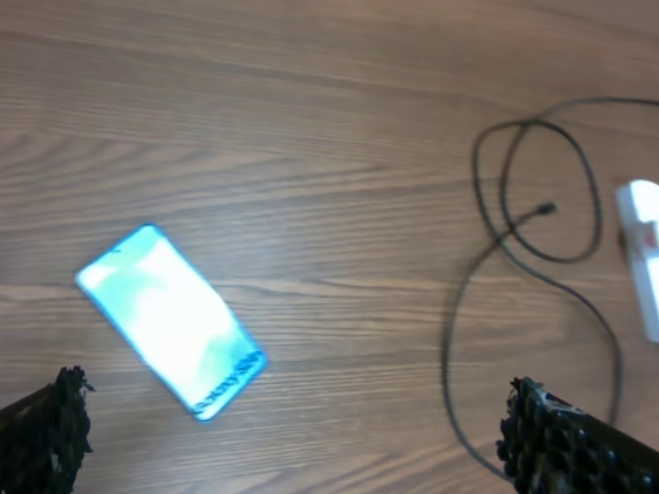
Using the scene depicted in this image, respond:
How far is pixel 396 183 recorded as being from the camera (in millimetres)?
477

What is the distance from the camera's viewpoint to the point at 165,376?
1.134 feet

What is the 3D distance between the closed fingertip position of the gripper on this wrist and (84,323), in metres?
0.304

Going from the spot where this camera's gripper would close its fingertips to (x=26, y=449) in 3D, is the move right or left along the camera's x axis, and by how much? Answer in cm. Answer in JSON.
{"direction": "left", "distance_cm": 4.5}

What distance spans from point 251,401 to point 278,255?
129mm

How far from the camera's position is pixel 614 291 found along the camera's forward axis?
1.908 feet

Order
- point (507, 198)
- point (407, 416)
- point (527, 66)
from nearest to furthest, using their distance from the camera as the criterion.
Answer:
point (407, 416)
point (507, 198)
point (527, 66)

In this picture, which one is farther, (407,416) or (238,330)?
(407,416)

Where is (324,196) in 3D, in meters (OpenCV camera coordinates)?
(-0.006, -0.049, 0.441)

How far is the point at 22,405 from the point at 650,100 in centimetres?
85.0

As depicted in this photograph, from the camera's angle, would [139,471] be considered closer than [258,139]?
Yes

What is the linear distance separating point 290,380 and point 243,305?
0.257 ft

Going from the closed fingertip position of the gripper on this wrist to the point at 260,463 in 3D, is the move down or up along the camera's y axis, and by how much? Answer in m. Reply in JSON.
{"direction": "down", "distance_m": 0.147}

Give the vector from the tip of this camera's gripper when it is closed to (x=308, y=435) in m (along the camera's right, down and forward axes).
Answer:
(-0.012, 0.131, 0.294)

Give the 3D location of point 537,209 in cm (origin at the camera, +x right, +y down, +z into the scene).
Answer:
(25.0, -4.6, 55.3)

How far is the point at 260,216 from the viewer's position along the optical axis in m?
0.410

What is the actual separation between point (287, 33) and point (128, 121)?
0.626 ft

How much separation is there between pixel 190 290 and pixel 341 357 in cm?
15.2

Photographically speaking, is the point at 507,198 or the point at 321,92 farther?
the point at 507,198

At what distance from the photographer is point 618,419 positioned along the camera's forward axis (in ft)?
1.780

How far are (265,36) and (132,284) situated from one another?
28.0 cm

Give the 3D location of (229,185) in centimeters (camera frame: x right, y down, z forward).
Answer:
(-9.1, -5.6, 40.4)

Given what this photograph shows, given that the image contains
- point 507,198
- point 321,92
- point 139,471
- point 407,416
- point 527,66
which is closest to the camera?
point 139,471

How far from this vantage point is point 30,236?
33.1cm

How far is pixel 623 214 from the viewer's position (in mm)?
607

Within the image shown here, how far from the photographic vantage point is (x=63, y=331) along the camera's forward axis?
328mm

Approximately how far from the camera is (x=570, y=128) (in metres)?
0.606
